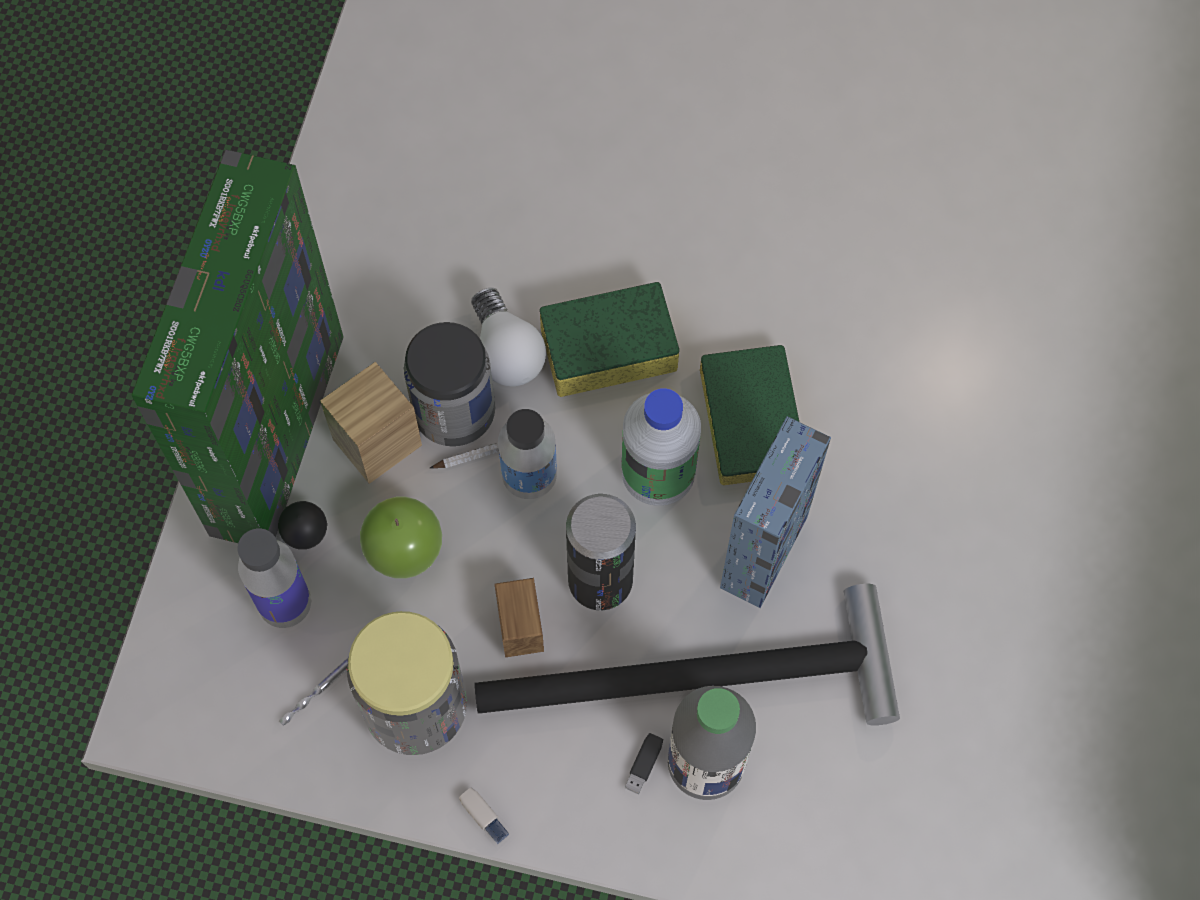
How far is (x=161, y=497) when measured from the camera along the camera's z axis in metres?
2.326

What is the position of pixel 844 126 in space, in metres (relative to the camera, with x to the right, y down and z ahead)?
(0.222, -0.294, 1.717)

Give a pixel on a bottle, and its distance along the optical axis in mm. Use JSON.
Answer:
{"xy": [527, 455], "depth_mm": 1504}

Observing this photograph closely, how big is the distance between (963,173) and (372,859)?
1.033 m

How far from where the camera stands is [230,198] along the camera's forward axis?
53.50 inches

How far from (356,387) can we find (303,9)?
4.036 feet

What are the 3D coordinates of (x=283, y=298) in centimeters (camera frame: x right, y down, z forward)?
(-23.8, -11.4, 142.0)

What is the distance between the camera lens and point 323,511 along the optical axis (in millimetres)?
1572

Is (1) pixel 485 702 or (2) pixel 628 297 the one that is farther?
(2) pixel 628 297

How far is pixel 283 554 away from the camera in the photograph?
1.440m

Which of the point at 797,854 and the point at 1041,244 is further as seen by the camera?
the point at 1041,244

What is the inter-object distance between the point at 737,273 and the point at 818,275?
71 millimetres

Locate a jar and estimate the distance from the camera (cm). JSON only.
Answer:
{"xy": [450, 384], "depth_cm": 149.9}

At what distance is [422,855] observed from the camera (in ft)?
7.080

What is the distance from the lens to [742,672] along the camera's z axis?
1495 millimetres

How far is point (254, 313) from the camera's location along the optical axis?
4.447 feet

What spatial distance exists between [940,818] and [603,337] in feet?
1.567

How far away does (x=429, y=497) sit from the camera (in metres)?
1.577

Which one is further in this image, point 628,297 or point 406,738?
point 628,297
